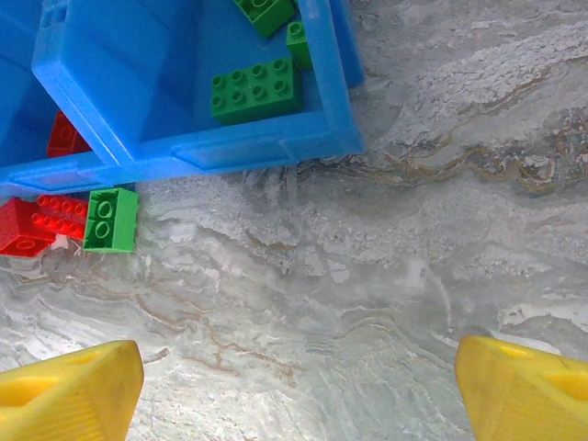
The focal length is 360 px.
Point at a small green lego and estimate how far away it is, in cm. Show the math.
Pixel: (297, 41)
Edges: (292, 22), (302, 68)
Span in pixels = sqrt((302 - 292)^2 + (68 - 22)^2) = 47 px
Physical span ≈ 3.1 cm
Depth = focal length * physical span / span in pixels = 360 * 3.1 / 47 = 23.7 cm
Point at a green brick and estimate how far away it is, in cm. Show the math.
Pixel: (111, 224)
Edges: (108, 252), (114, 188)
Span in pixels = sqrt((114 - 108)^2 + (252 - 188)^2) = 64 px
Physical span ≈ 5.0 cm
Depth = focal length * physical span / span in pixels = 360 * 5.0 / 64 = 28.1 cm
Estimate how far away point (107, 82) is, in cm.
21.1
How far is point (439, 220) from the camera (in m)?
0.211
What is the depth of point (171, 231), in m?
0.278
